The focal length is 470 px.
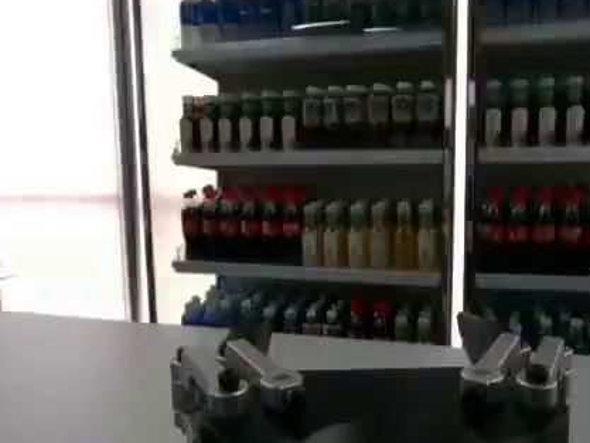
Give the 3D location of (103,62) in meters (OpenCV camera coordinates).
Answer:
(-0.939, -0.787, 2.479)

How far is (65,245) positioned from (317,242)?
1.78 metres

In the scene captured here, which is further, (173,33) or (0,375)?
(173,33)

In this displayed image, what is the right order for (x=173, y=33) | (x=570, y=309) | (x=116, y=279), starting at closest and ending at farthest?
(x=570, y=309), (x=173, y=33), (x=116, y=279)

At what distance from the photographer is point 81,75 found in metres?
2.53

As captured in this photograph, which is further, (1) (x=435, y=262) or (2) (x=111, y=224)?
(2) (x=111, y=224)

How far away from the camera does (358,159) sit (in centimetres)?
139.6

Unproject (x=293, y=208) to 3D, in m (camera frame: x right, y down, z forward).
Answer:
(0.001, -0.040, 1.507)

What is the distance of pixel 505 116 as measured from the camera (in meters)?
1.29

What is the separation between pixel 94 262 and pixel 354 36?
1904 millimetres

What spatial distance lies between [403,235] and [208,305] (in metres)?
0.71

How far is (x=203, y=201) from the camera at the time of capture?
1.64 m

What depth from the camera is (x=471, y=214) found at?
120.8 cm

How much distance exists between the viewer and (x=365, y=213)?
1.44 meters

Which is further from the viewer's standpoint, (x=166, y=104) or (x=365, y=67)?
(x=166, y=104)

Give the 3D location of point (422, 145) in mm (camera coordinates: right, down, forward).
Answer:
(389, -232, 1394)

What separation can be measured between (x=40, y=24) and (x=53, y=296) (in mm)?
1429

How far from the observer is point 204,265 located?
1.58 metres

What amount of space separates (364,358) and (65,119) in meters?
2.46

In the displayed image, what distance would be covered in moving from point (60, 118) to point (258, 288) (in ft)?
5.21

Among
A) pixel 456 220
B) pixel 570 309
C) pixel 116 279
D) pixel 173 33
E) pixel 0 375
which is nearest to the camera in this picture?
pixel 0 375

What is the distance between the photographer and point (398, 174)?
1.71m

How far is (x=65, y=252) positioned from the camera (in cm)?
269.5
